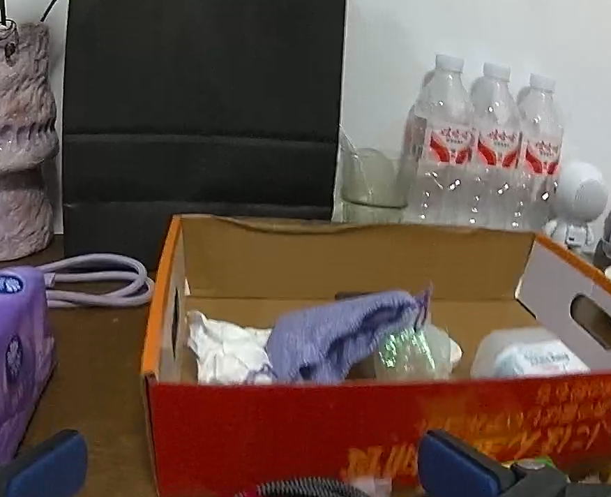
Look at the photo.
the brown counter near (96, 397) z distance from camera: 28.9 centimetres
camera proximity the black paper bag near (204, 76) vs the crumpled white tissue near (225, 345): the crumpled white tissue
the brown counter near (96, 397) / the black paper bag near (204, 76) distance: 29.3 centimetres
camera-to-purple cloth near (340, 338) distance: 26.5 centimetres
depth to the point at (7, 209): 45.8 centimetres
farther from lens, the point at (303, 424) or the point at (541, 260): the point at (541, 260)
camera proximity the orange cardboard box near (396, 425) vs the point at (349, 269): the orange cardboard box near (396, 425)
